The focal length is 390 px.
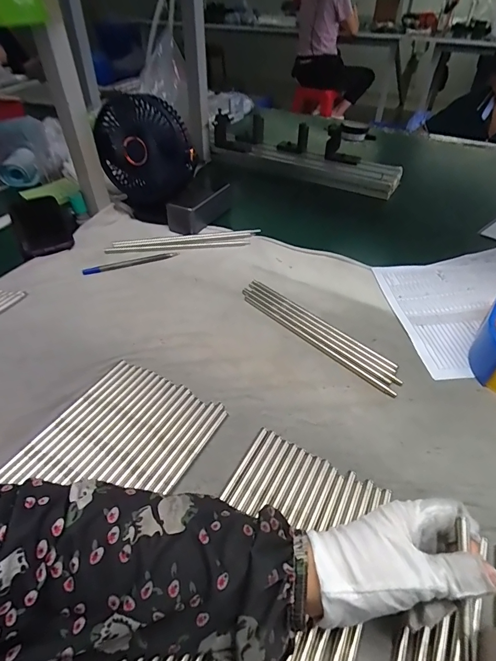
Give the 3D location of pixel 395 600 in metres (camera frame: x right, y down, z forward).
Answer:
(0.085, 0.156, 0.223)

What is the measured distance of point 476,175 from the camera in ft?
3.401

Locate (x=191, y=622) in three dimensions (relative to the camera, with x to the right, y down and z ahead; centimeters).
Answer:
(-3.3, 17.4, 23.0)

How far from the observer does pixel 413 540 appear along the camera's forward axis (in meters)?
0.243

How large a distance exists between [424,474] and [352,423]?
76 mm

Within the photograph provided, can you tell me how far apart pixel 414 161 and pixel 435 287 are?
72.1cm

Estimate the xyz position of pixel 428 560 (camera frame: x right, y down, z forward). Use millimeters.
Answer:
(108, 138, 231)

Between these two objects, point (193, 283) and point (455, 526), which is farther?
point (193, 283)

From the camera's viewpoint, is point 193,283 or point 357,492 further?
point 193,283

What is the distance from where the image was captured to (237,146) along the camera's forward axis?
3.000 feet

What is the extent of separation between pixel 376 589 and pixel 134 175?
0.681 m

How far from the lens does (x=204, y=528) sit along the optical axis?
0.245 meters

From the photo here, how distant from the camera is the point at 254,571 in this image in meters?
0.229

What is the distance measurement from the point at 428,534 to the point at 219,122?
0.898m

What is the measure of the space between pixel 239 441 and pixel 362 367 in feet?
0.553

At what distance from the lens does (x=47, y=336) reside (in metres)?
0.478

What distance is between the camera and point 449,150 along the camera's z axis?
3.499 feet

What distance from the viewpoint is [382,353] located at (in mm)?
459

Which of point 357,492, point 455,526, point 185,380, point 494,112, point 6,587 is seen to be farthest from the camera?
point 494,112

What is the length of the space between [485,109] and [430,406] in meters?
2.053

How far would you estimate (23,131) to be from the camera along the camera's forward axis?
0.898 meters

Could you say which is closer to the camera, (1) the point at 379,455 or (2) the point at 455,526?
(2) the point at 455,526

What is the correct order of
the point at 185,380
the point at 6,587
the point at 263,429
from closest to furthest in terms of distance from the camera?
the point at 6,587
the point at 263,429
the point at 185,380
